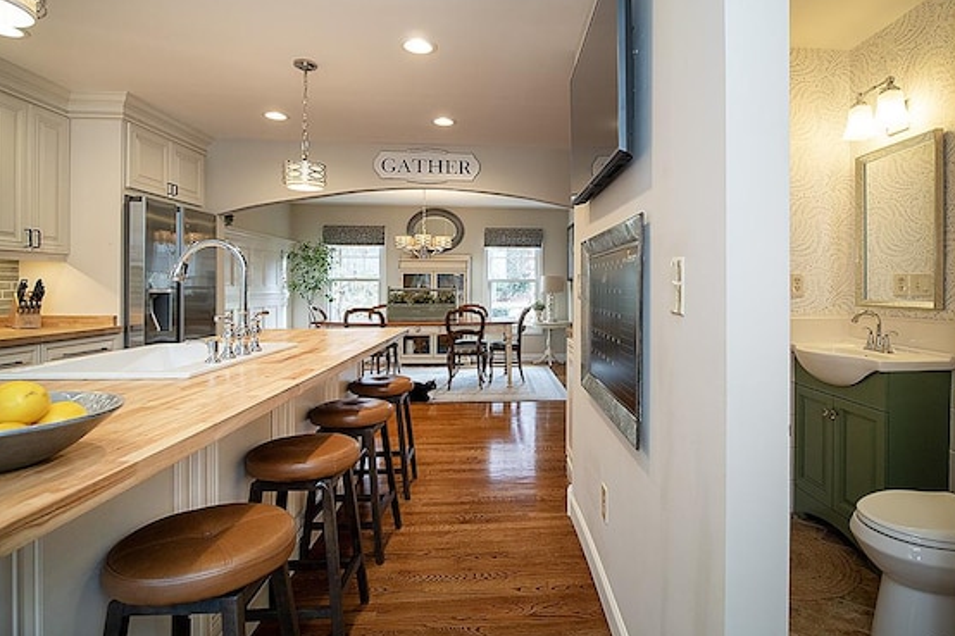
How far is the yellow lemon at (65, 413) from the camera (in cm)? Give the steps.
Opposite edges: (37, 422), (86, 411)
Actual size ≈ 8.2 cm
Apparent size = √((86 − 37)² + (422 − 411)²) = 50 px
Focal length ≈ 560 px
Depth = focal length × actual size / apparent size = 560 × 8.2 / 50 = 91.8 cm
